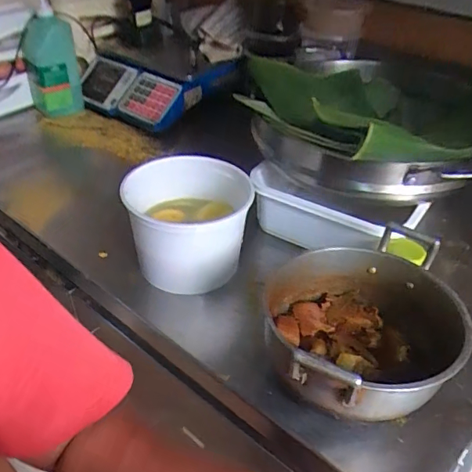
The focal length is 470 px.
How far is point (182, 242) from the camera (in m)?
0.554
